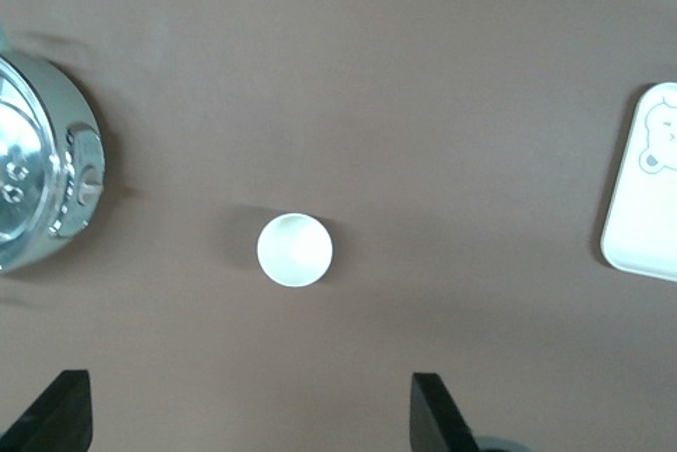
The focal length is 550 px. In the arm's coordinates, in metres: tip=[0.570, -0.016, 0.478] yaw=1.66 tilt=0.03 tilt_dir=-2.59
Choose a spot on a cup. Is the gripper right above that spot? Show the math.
Cup: at (295, 247)
Going straight down, the gripper lands at: (281, 234)
Offset right in the picture ≈ 0.014 m
Offset up in the picture ≈ -0.014 m
Picture right, in the arm's axes = (cos(yaw), sin(yaw)) = (cos(1.66), sin(1.66)) = (-0.089, 0.996)
Picture up, in the arm's axes = (-sin(yaw), cos(yaw)) = (-0.996, -0.089)
Move = offset right × picture right + offset up × picture up = 0.014 × (-0.089, 0.996) + (-0.014) × (-0.996, -0.089) = (0.013, 0.015) m
Target = tip + move = (0.570, -0.016) + (0.013, 0.015) = (0.583, -0.001) m
Length of the move = √(0.013² + 0.015²) = 0.01985 m
Lined up (within 0.02 m)? 0.01985 < 0.02, so yes
